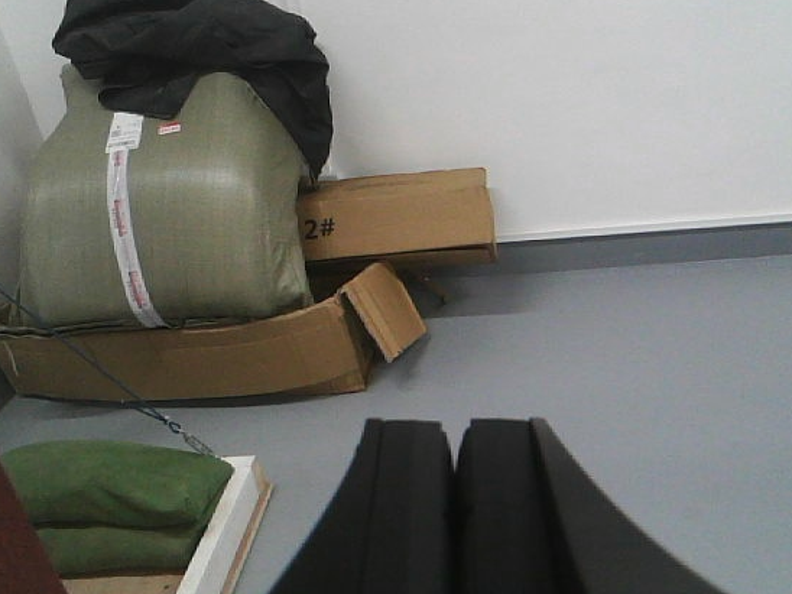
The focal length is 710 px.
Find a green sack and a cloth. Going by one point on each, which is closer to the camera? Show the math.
Green sack: at (71, 481), depth ≈ 121.6 cm
Cloth: at (145, 33), depth ≈ 156.2 cm
Comparison: 121.6 < 156.2
Answer: green sack
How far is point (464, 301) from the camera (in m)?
2.015
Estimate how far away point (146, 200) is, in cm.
150.0
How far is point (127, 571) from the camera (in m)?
1.247
